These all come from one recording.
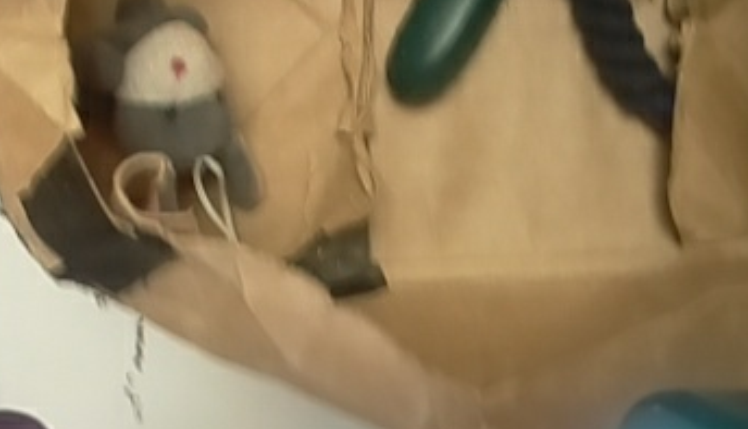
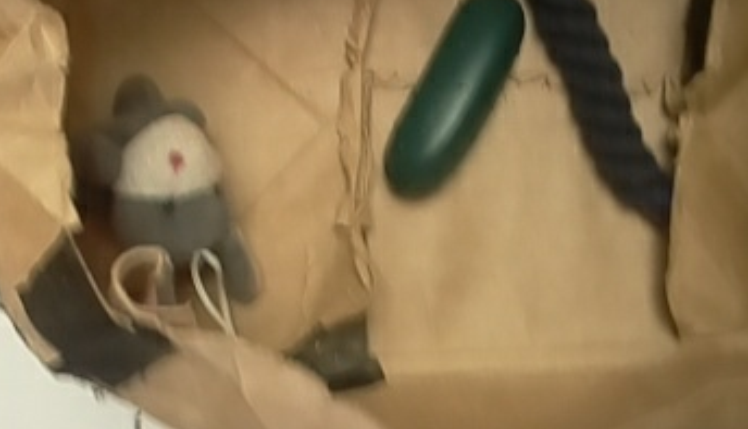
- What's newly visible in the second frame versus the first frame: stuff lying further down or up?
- up
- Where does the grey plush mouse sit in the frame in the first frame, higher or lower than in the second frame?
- higher
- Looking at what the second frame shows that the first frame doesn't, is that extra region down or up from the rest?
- up
